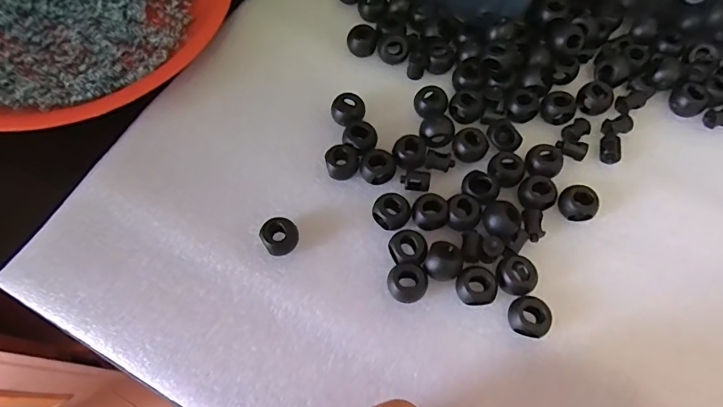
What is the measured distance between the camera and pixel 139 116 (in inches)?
9.67

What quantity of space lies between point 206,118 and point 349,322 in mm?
131

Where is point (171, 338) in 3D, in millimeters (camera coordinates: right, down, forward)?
(-84, 59, 202)

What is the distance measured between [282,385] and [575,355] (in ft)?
0.415

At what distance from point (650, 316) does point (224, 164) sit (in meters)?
0.216

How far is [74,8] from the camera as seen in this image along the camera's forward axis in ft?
0.896

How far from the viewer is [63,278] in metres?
0.215

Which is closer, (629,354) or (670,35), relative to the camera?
(629,354)

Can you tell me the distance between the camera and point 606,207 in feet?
0.741

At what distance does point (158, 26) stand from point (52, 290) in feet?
0.533

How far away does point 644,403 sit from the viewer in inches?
7.51

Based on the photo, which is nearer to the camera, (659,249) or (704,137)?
(659,249)

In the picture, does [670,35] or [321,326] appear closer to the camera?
[321,326]

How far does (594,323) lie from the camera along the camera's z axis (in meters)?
0.205

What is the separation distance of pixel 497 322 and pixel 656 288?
3.06 inches

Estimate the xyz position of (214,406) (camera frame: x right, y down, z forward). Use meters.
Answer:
(-0.061, 0.084, 0.190)

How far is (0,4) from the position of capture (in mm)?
272

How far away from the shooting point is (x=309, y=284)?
0.697ft

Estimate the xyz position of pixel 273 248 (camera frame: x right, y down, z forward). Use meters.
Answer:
(-0.040, 0.021, 0.209)

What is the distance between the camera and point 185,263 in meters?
0.214

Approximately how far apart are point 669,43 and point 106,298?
0.324 meters

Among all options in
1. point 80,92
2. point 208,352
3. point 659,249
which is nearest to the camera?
point 208,352

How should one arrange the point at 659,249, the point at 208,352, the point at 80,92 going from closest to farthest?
the point at 208,352
the point at 659,249
the point at 80,92
